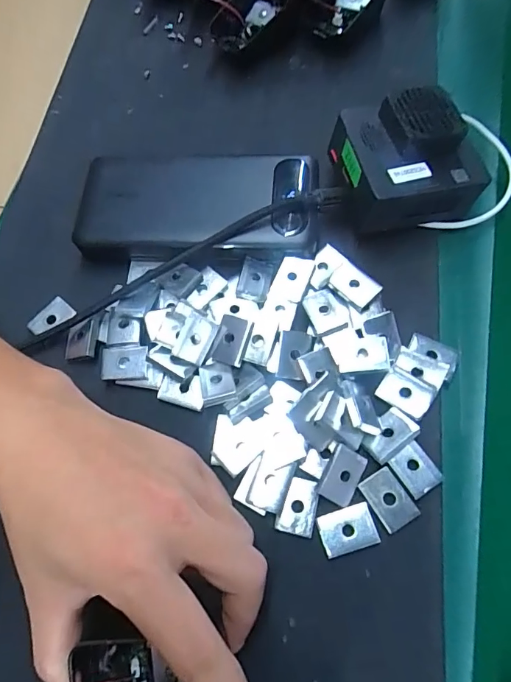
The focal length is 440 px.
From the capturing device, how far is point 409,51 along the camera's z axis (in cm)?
34.6

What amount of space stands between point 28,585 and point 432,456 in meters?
0.20

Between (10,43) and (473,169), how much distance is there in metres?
1.00

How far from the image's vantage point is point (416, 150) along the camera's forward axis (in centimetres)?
25.8

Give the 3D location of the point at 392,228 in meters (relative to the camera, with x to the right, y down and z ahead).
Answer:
(0.086, -0.071, 0.279)

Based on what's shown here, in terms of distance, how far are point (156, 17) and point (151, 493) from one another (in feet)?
1.29

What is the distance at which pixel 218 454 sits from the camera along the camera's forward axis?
243 mm

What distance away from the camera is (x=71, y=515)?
178 mm

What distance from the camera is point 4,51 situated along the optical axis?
90.2cm

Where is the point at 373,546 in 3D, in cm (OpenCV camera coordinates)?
(6.0, 10.4, 22.5)

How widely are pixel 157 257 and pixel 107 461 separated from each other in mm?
142

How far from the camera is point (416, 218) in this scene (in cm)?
27.5

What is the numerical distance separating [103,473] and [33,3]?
927 millimetres

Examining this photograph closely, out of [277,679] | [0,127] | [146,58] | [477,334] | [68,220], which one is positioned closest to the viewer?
[277,679]

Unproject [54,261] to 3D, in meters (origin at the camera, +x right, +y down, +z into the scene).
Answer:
(-0.149, -0.059, 0.329)

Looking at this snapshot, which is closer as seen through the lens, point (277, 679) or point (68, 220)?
point (277, 679)

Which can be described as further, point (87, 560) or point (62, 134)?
point (62, 134)

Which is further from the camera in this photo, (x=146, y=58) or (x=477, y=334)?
(x=146, y=58)

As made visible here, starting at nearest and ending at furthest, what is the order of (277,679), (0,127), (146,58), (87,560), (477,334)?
(87,560) < (277,679) < (477,334) < (146,58) < (0,127)

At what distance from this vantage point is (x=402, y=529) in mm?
225

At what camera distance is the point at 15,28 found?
850 millimetres

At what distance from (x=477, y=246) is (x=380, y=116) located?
102 millimetres

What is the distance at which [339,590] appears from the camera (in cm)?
22.1
